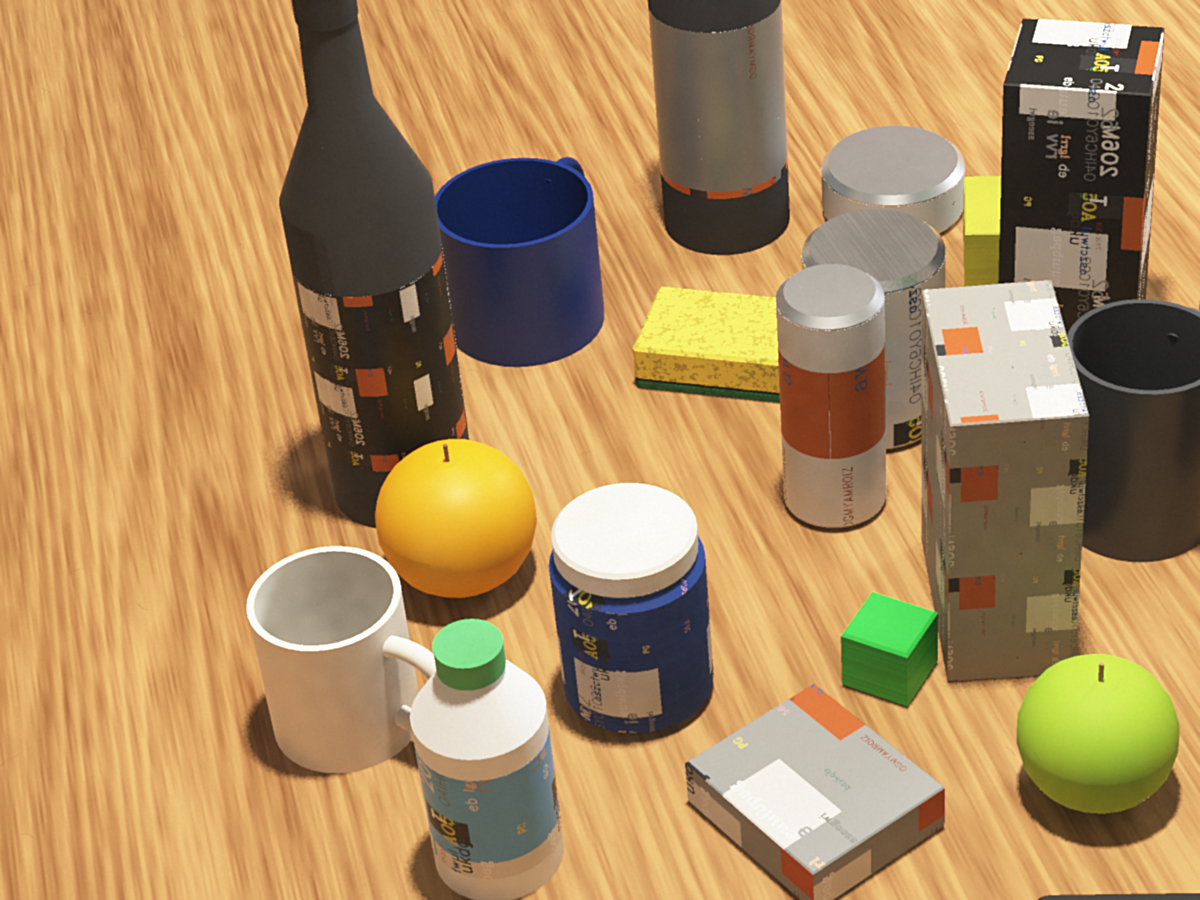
What's the depth to the can at <895, 175>? In meters, please. 1.48
distance camera the mug at <344, 681>
In meters, please. 1.15
Could you estimate how far the box at <1080, 160> is from the camera? In meters, please. 1.29
Please verify whether the lens is less than 3.2m from the sponge at <709, 345>. Yes.
